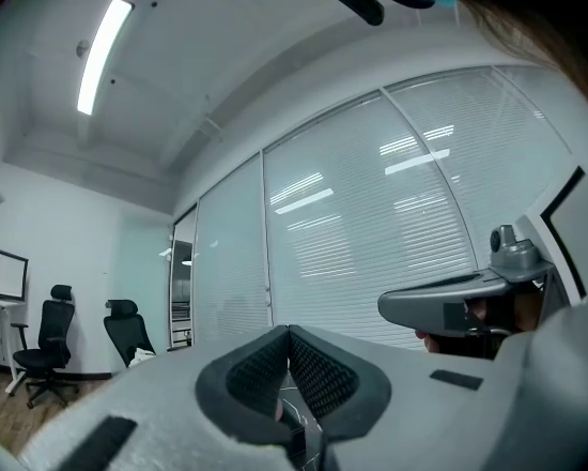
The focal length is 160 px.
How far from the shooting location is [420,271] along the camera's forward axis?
24.31 inches

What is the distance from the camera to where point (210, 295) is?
1336 millimetres

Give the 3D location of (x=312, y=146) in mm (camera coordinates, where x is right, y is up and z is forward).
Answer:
(143, 666, 1125)

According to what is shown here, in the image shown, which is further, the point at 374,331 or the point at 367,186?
the point at 367,186

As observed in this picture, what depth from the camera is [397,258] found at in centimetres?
68.8

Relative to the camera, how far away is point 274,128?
4.716ft

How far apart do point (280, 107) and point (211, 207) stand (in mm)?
1338

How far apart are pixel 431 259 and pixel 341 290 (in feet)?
1.490

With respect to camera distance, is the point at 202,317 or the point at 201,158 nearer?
the point at 202,317

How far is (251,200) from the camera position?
4.313 ft

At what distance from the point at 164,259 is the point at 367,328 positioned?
9.441 feet

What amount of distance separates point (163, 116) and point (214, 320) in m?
2.934

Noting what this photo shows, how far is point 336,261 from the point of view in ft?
2.740

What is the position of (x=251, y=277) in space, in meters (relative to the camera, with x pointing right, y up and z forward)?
(-0.305, -0.305, 1.111)

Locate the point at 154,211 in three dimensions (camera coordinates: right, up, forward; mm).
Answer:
(-2334, 446, 2172)

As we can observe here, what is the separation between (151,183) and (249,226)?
8.183 feet

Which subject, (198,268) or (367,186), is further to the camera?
(198,268)

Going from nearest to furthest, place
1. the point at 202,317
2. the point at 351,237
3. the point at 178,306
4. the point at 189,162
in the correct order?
the point at 351,237 → the point at 202,317 → the point at 178,306 → the point at 189,162

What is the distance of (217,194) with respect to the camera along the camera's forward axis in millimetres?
1688

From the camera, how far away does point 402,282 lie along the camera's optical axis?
648 mm

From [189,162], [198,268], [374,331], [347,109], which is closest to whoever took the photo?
[374,331]

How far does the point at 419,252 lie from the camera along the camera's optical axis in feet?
2.104

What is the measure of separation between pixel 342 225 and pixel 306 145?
2.367ft
